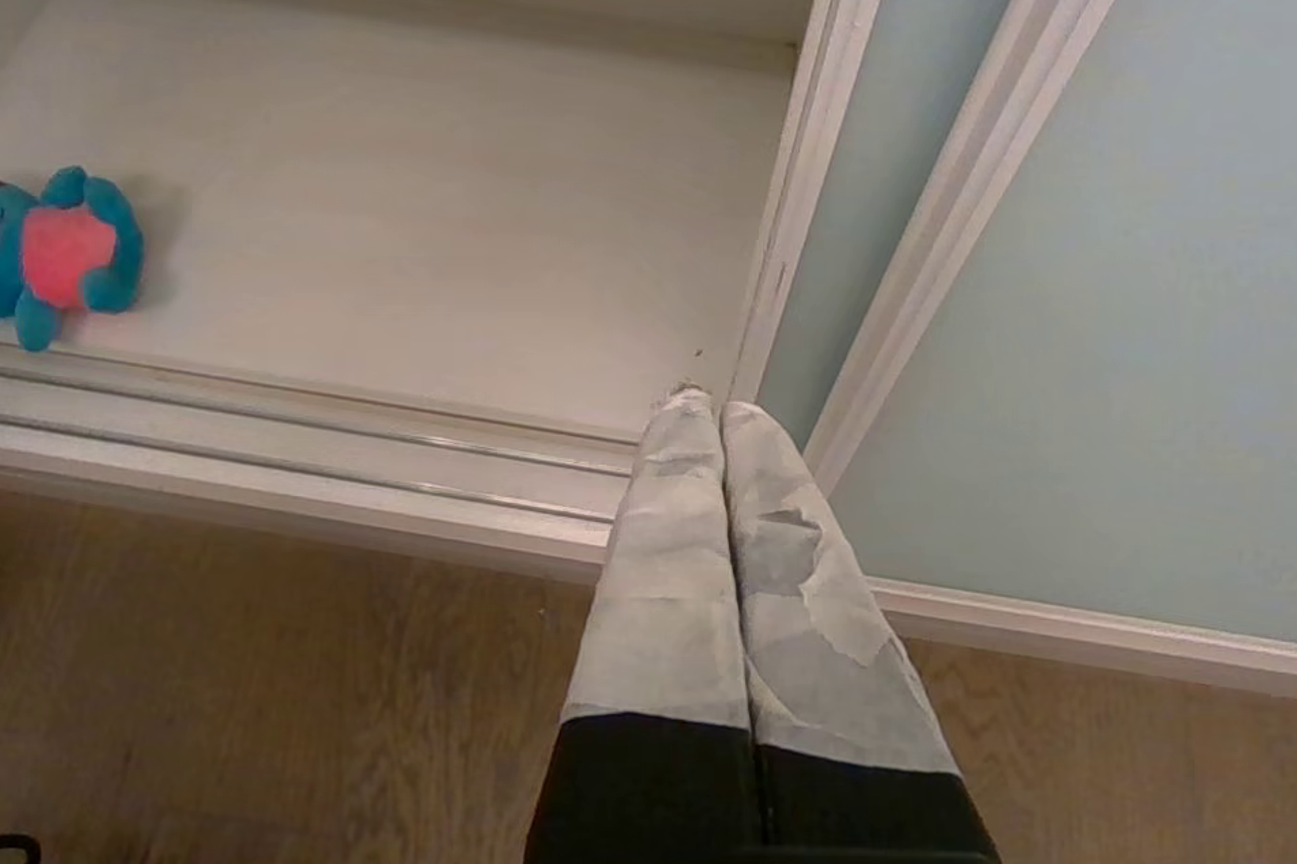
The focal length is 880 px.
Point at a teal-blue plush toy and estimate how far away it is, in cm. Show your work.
Pixel: (19, 255)
Edge pixels: (21, 343), (23, 189)
Size in pixels = √((23 - 21)² + (343 - 189)²) = 154 px
Physical size ≈ 12.1 cm
Depth = focal length × physical size / size in pixels = 880 × 12.1 / 154 = 69.1 cm
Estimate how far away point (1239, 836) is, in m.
0.672
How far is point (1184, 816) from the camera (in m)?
0.676
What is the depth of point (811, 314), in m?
0.444
